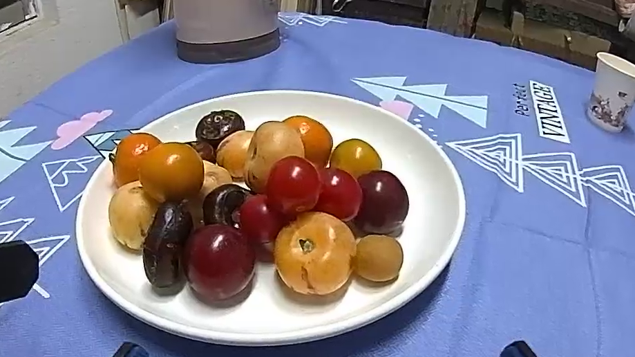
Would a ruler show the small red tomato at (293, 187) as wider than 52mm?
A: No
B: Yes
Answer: A
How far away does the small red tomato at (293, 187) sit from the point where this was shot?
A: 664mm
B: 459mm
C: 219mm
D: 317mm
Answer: C
